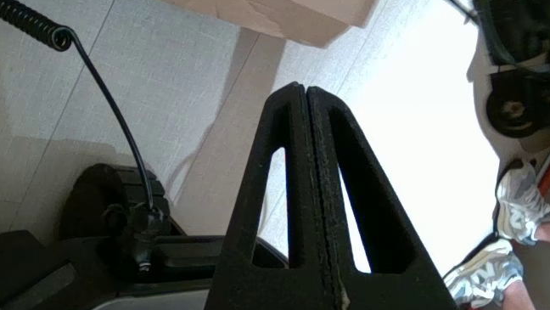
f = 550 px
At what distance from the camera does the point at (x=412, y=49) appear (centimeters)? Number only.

96

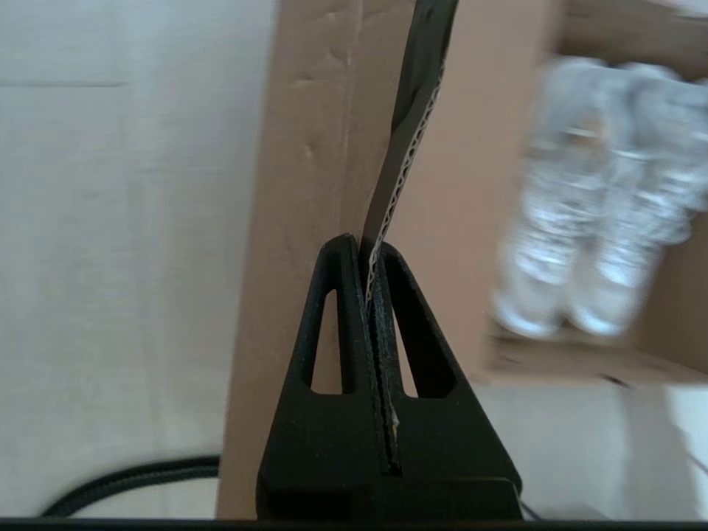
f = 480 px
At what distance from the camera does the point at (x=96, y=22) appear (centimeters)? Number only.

43

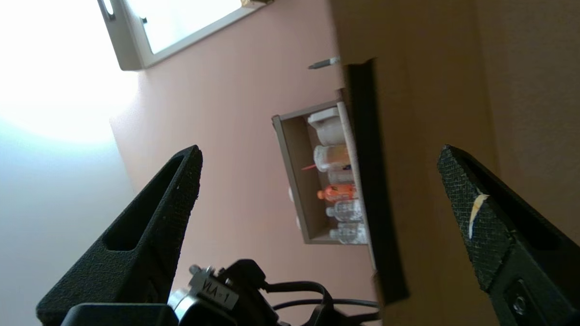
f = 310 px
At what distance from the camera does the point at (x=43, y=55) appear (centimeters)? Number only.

142

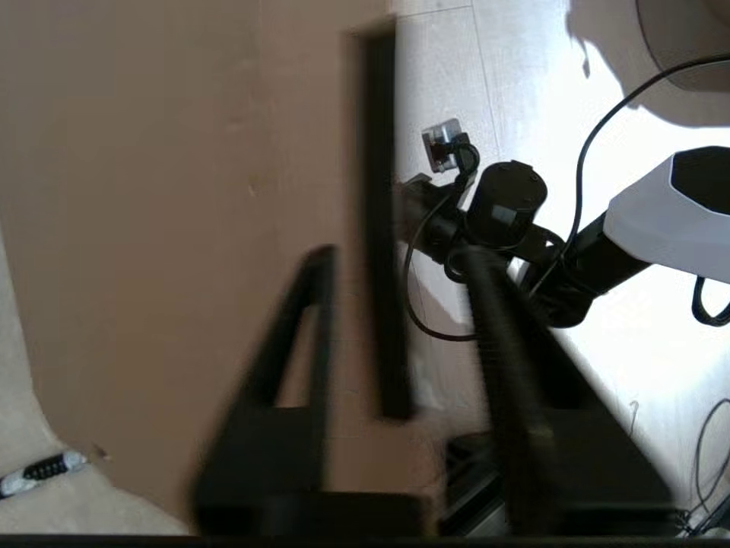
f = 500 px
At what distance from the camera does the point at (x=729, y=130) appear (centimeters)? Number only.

119

